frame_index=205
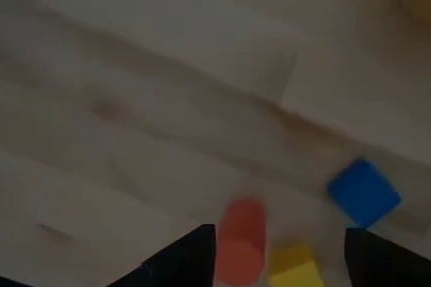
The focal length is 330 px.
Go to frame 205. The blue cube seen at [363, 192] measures 1.5in across.
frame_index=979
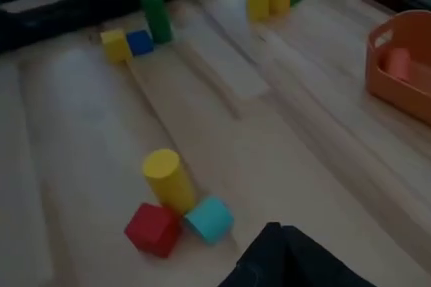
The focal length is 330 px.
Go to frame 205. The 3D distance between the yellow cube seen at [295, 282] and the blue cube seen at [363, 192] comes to 2.8in.
